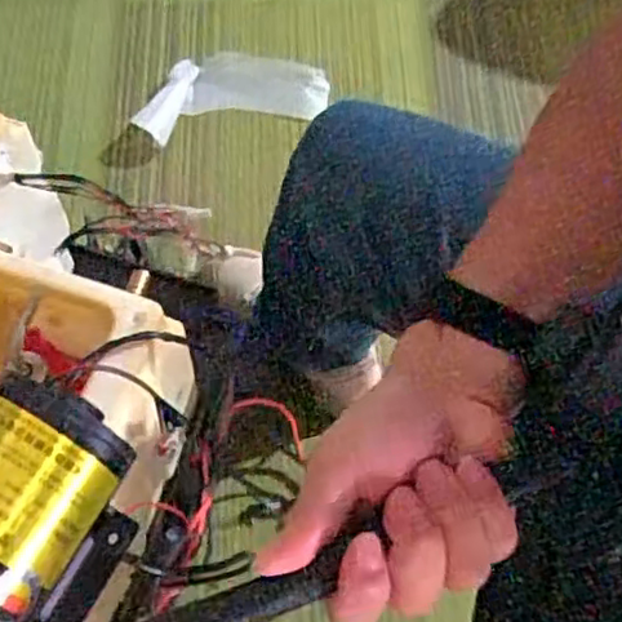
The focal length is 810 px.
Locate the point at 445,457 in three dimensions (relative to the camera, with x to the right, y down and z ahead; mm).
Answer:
(58, 64, 366)

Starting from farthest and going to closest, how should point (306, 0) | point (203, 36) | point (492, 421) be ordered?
point (306, 0) → point (203, 36) → point (492, 421)

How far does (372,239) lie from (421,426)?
0.27 meters

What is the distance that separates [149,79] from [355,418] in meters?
1.24

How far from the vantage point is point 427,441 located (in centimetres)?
36.5

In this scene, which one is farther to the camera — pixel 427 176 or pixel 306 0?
pixel 306 0

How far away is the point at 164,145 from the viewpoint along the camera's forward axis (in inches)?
47.57

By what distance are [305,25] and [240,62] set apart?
17.15 inches

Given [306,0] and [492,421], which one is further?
[306,0]

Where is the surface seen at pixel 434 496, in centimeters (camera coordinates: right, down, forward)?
(5.2, 7.9, 35.5)

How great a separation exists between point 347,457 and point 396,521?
1.29 inches

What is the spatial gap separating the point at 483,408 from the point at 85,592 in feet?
0.69

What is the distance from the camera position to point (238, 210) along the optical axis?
1238 millimetres

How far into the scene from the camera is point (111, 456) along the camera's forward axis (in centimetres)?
35.6

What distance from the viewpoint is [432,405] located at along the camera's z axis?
37.3 cm

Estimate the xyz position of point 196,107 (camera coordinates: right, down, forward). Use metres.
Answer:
(-0.176, -0.313, 1.230)

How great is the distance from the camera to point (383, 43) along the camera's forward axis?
1.66 metres

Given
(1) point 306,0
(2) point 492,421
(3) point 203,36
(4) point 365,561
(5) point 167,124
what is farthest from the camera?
(1) point 306,0

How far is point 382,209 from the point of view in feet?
1.98

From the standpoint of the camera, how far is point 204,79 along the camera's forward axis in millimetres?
1237

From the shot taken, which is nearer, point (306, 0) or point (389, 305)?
point (389, 305)

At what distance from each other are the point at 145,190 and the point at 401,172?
69.9 centimetres

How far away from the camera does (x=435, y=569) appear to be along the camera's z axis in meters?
0.34
